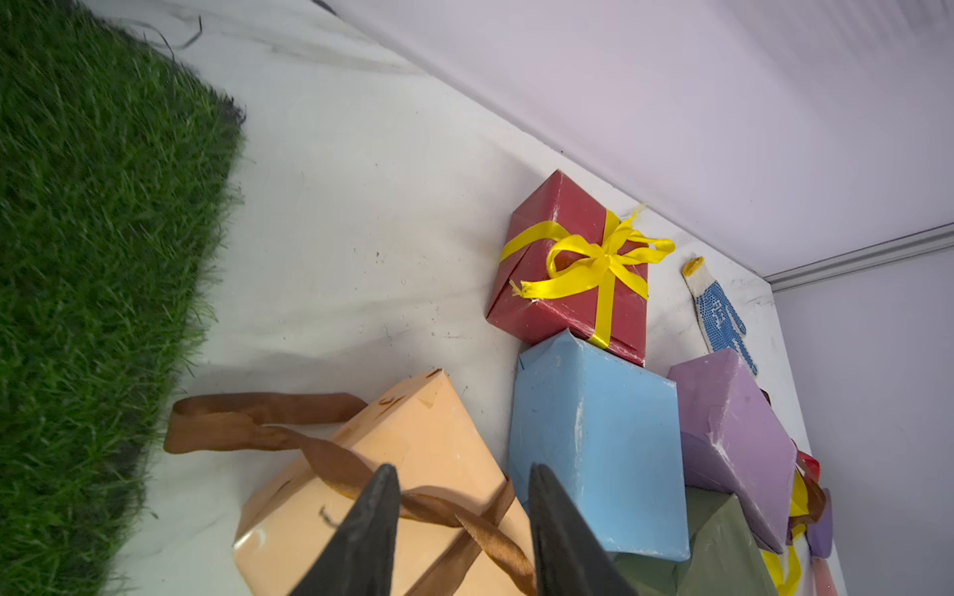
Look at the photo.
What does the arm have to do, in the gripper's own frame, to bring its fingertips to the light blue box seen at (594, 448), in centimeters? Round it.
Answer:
right 9 cm / down 11 cm / forward 11 cm
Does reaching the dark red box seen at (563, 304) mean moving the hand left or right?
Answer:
right
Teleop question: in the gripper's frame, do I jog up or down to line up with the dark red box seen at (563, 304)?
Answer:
down
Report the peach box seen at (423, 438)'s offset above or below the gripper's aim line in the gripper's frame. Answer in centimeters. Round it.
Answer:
down 7 cm
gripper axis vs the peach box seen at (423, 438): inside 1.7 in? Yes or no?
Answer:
no
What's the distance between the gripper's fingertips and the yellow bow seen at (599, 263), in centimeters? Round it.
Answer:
approx. 23 cm
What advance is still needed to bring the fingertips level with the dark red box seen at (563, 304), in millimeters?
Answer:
approx. 173 mm
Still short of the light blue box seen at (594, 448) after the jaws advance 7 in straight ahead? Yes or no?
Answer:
no
